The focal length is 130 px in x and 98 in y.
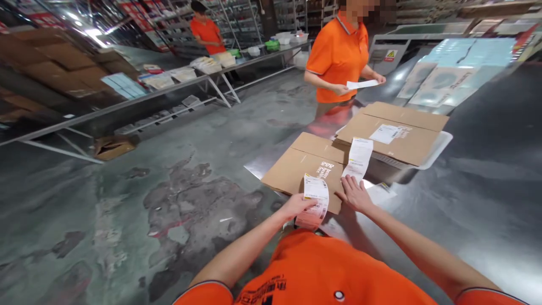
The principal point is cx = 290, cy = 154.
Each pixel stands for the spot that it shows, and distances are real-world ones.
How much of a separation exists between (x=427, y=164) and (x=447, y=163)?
207mm

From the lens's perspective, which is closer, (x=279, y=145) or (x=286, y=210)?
(x=286, y=210)

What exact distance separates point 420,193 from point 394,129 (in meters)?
0.363

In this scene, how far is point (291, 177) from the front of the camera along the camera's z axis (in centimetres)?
52.6

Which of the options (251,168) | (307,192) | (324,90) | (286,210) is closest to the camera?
(286,210)

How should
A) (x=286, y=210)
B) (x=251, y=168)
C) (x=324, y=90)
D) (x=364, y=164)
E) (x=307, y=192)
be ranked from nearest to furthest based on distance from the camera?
(x=286, y=210), (x=307, y=192), (x=364, y=164), (x=324, y=90), (x=251, y=168)

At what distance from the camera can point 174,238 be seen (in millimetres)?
1213

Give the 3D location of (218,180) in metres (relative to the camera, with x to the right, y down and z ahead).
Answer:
(-0.862, 0.417, 1.603)

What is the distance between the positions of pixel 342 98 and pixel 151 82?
92.60 inches

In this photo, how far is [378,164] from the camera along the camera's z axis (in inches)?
26.40

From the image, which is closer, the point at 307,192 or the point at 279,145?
the point at 307,192

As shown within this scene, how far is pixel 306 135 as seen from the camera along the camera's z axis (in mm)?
643

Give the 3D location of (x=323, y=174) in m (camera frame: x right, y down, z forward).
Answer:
(0.128, 0.108, 0.525)

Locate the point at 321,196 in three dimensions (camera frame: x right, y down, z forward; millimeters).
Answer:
(89, 170, 401)

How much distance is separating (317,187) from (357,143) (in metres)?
0.282

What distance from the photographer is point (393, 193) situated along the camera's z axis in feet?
1.830

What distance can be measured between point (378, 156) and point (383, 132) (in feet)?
0.471

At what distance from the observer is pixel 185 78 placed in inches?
71.35

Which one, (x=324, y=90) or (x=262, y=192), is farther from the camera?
(x=262, y=192)

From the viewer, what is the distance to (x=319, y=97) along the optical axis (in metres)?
1.046

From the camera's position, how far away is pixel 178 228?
4.174 ft

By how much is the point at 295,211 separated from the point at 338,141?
41.1cm

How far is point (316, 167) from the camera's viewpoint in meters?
0.546
